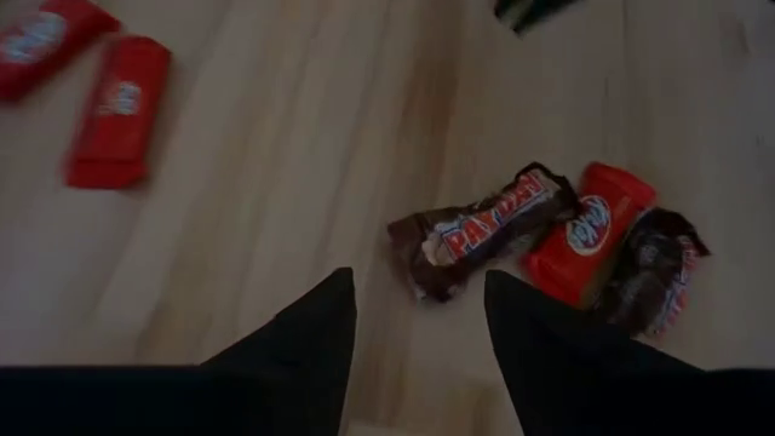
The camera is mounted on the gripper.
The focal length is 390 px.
### On which side, left or right, of the fingers is the red-wrapped candy bar at (52, 34)?
left

### How far are you from the dark brown PayDay bar at (448, 240)? Measure from the fingertips. Give it in m. Just the number.
0.075

### In the direction the gripper is pointing, how far off is the red-wrapped candy bar at (52, 34) in m? Just the number.
0.127

### Please tell me how far I should go up or down in the tool frame to center on the red-wrapped candy bar at (52, 34). Give it in m. Just the number. Count up as positive.
0.078

